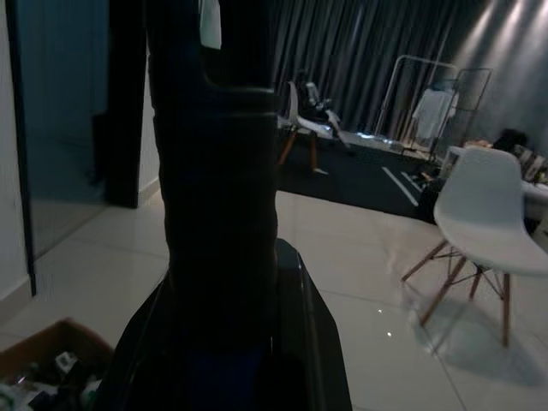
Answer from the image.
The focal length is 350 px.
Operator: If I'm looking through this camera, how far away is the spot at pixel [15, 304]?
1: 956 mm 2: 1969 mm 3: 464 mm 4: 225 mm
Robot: 1: 956 mm
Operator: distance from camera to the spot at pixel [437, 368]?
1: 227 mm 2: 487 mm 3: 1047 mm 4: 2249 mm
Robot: 3: 1047 mm
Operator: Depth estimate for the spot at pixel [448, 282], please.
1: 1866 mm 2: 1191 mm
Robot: 2: 1191 mm
